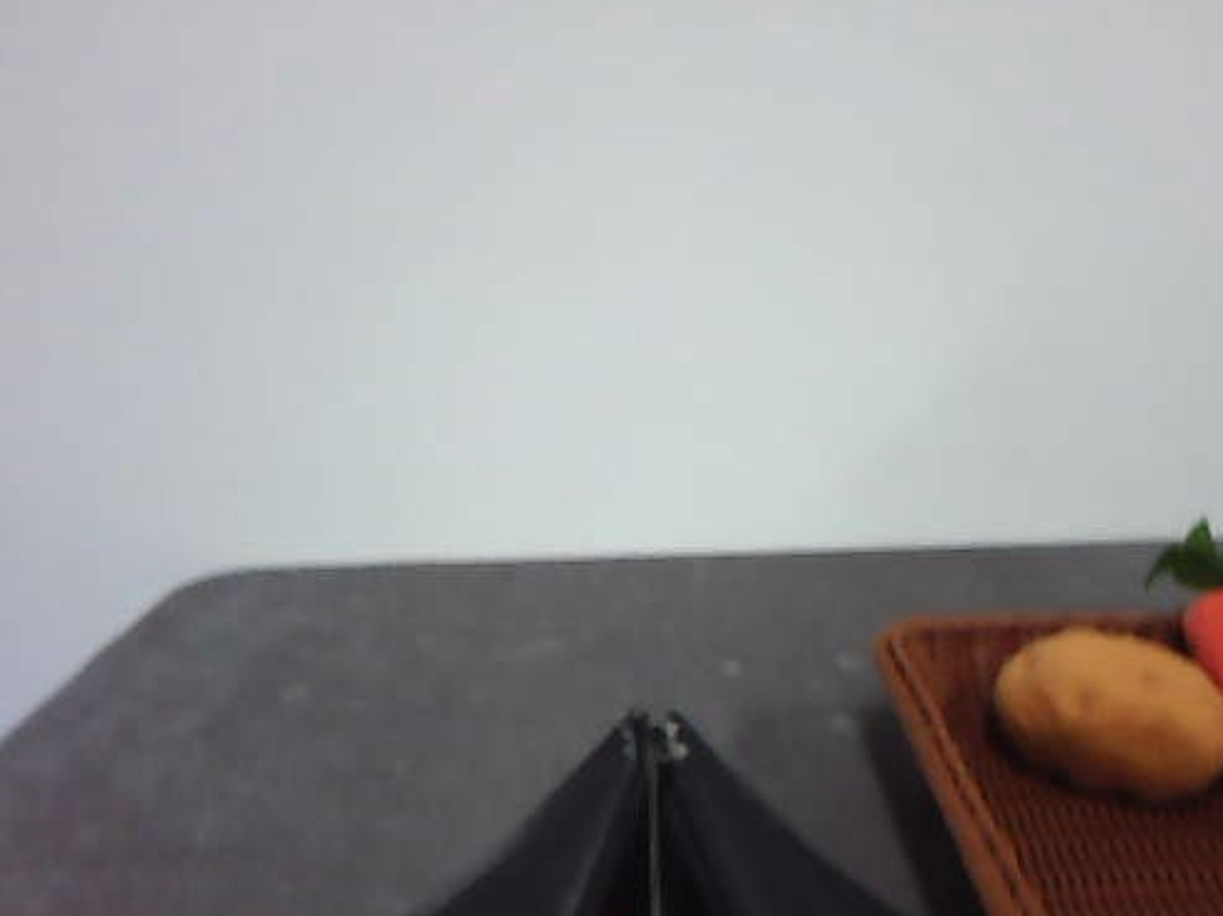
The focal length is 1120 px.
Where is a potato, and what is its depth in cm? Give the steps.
Pixel: (1110, 709)
Edge pixels: (1098, 787), (1130, 637)
Apparent size = sqrt((1130 - 1098)**2 + (787 - 637)**2) = 153 px
Physical size ~ 6.2 cm
Depth = focal length * physical size / apparent size = 1120 * 6.2 / 153 = 45.4 cm
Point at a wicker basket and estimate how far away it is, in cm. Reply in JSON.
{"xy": [1083, 875], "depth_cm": 41.2}
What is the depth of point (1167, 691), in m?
0.436
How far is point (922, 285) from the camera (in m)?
0.744
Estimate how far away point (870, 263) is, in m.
0.738
